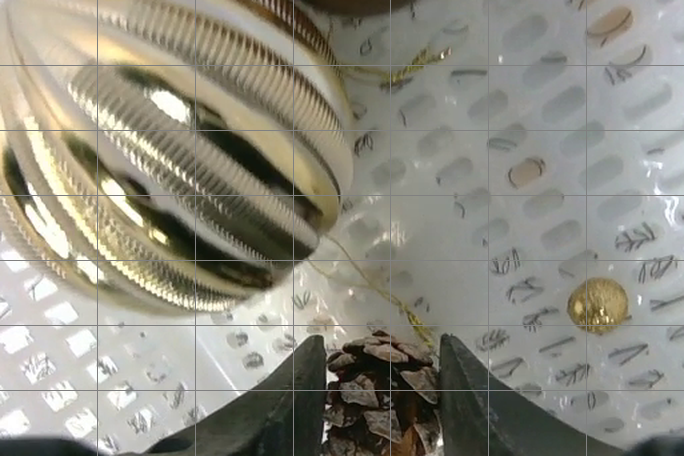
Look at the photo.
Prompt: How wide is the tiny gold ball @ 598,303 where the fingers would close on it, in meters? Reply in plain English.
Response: About 0.015 m, judging by the image.

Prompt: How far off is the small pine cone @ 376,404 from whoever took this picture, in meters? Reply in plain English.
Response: Roughly 0.133 m from the viewpoint.

